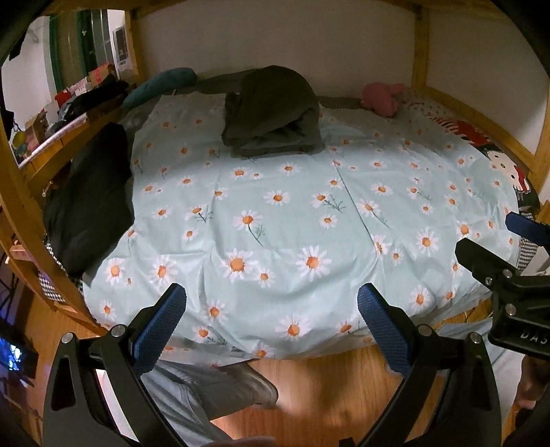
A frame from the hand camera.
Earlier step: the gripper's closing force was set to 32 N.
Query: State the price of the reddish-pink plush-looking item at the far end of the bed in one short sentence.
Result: I can't tell its price from the photo.
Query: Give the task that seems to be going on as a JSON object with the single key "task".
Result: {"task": "tidying the bed"}
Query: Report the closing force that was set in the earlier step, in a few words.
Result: 32 N
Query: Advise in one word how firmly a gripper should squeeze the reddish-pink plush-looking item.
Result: Gently
Query: Check whether the spot at column 255, row 322 lies at a greater depth than the bed at column 292, row 213. Write 1 for yes and 0 for no.
Result: 0
